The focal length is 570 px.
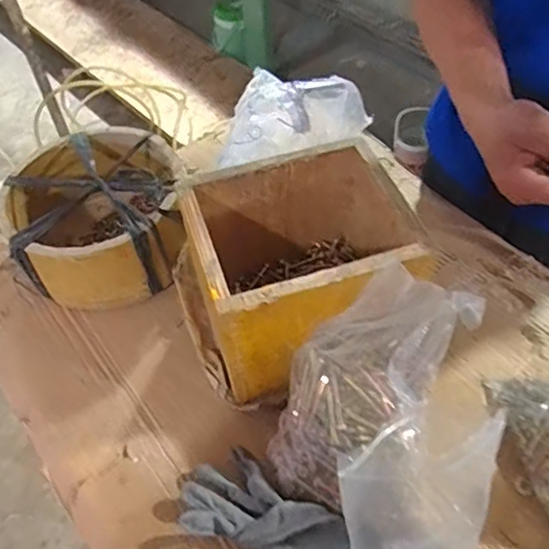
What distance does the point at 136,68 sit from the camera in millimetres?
2511

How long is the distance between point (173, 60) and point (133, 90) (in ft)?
1.49

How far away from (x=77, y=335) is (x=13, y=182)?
8.31 inches

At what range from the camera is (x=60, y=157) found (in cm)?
77.0

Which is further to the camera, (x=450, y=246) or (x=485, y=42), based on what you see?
(x=450, y=246)

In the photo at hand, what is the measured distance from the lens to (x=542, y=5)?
0.57m

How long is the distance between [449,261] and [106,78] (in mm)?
2071

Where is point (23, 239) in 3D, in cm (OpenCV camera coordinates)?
(-28.9, -4.0, 65.6)

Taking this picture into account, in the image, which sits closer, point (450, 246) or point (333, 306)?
point (333, 306)

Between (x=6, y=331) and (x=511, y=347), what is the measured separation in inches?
23.87

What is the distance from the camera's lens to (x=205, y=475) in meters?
0.55

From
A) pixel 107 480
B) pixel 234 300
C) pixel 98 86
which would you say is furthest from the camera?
pixel 98 86

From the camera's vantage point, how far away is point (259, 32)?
236.9 centimetres

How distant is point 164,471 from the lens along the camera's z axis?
1.871ft

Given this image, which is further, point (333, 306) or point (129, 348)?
point (129, 348)

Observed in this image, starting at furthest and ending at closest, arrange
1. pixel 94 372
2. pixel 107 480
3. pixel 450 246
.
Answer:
pixel 450 246 > pixel 94 372 > pixel 107 480

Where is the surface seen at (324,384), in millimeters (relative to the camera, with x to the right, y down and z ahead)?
(46, 101, 517)

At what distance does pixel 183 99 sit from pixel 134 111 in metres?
0.28

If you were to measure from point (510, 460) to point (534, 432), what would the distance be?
37 millimetres

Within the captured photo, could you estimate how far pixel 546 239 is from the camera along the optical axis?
0.74m

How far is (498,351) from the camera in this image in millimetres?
644

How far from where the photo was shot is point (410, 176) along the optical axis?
0.85 m

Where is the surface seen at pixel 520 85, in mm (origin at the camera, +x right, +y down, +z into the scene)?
(274, -211, 632)
